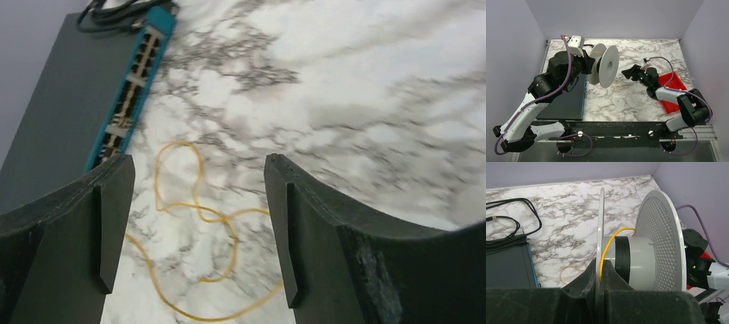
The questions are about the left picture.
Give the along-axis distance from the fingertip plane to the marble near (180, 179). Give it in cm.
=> 9.4 centimeters
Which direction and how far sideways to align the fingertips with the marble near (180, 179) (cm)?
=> 2.6 centimeters left
